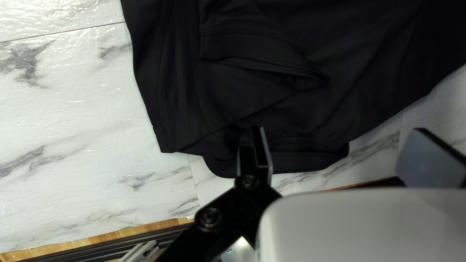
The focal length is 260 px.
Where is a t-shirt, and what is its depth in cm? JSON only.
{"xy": [306, 68], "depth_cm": 29.4}
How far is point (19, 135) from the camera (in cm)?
30.5
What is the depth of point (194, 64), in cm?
28.3
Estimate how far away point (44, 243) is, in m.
0.37
